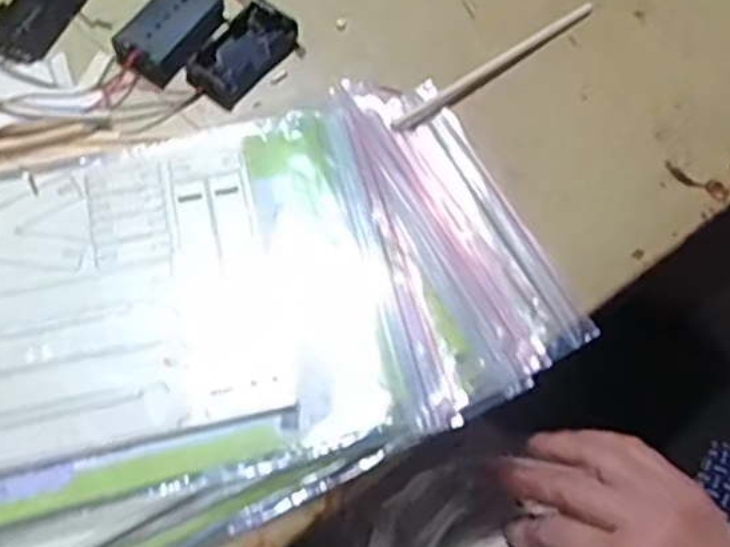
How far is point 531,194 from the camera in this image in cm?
41.9

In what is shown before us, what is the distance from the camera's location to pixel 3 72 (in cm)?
41.6

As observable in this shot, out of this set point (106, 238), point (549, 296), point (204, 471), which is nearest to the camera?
point (204, 471)

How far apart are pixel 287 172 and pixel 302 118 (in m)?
0.04

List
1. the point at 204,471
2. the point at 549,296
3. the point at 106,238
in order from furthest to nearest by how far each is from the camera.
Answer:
the point at 549,296 > the point at 106,238 > the point at 204,471

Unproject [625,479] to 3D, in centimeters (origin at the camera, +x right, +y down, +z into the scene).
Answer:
(12.2, 9.6, 39.9)

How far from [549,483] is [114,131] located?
0.28 m

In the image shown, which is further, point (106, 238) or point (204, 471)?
point (106, 238)

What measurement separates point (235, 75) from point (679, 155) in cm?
23.7

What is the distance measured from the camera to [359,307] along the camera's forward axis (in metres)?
0.35

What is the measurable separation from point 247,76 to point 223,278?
12.6 centimetres

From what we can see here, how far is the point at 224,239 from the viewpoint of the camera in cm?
35.9

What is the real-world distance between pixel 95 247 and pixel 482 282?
0.17m

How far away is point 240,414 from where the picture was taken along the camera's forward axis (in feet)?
1.08

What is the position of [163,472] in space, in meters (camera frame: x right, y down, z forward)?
(-0.078, 0.076, 0.320)

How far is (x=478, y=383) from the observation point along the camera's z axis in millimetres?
362

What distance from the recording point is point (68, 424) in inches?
12.77

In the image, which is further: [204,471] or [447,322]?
[447,322]

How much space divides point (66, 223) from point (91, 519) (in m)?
0.12

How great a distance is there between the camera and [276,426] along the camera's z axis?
33.0 cm

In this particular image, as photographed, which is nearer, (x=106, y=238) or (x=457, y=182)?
(x=106, y=238)

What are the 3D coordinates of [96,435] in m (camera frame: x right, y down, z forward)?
(-0.105, 0.063, 0.323)

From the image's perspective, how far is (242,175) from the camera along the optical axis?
370 millimetres
